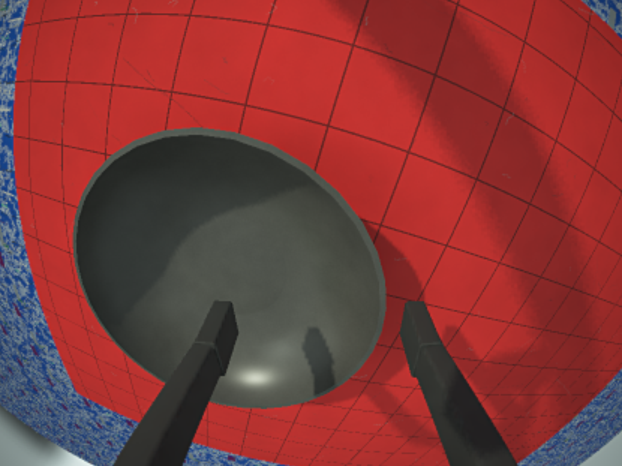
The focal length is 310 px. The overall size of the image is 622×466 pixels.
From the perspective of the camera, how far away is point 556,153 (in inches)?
5.66

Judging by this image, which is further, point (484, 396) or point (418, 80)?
point (484, 396)

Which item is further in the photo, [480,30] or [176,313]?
[176,313]

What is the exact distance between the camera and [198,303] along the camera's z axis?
7.93 inches

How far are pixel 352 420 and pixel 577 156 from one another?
29.5cm

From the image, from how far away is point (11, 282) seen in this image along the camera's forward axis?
1.17m

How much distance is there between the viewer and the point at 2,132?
2.648 ft

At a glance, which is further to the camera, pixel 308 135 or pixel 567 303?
pixel 567 303

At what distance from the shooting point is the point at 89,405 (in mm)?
1626

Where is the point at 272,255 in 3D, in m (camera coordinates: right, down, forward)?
(-0.023, 0.013, 0.182)

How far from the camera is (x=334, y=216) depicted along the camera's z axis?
145 millimetres

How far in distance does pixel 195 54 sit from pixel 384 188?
0.13 m

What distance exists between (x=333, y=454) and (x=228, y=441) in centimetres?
12.7

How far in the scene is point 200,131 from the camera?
0.368ft

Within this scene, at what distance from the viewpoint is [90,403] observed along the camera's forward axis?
1.61 meters

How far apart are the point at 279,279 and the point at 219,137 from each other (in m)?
0.10

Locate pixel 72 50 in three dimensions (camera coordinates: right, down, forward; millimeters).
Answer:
(-157, -122, 133)
